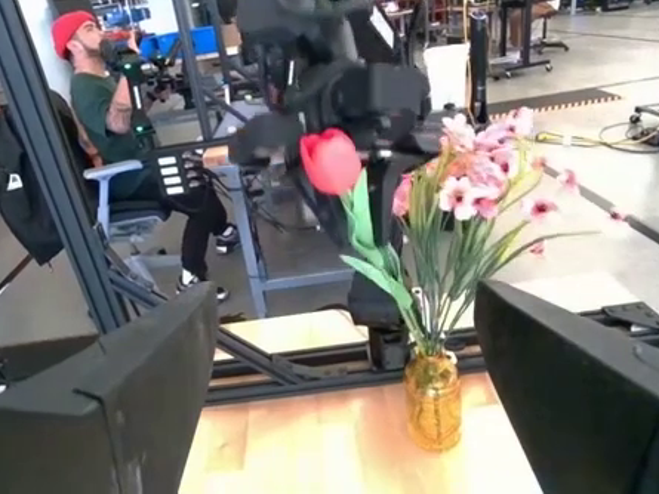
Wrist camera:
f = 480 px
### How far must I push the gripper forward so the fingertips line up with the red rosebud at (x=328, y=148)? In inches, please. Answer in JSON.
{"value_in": 10.1}

